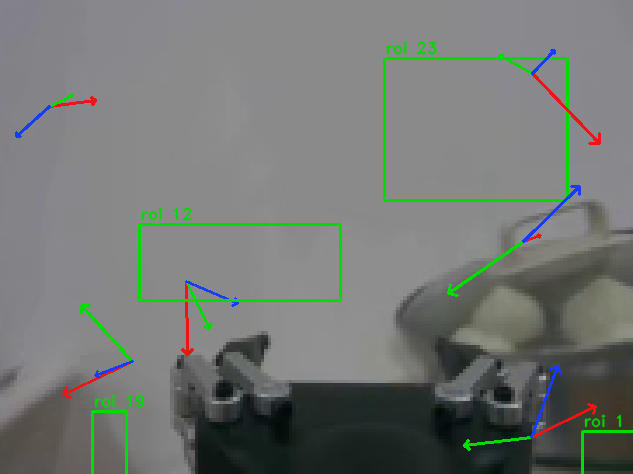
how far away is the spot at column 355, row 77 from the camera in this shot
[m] approximately 0.700 m
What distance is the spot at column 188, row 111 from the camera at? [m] approximately 0.712 m
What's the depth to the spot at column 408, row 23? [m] approximately 0.692 m
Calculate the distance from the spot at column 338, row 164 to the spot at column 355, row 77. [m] approximately 0.145 m
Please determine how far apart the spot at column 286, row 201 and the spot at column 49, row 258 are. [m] approximately 0.408 m
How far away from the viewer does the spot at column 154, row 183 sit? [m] approximately 0.718 m
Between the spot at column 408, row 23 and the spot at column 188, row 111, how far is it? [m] approximately 0.390 m
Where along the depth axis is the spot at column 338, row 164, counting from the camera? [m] approximately 0.708 m
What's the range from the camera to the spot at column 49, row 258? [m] approximately 0.725 m
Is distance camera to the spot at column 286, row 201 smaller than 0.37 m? no
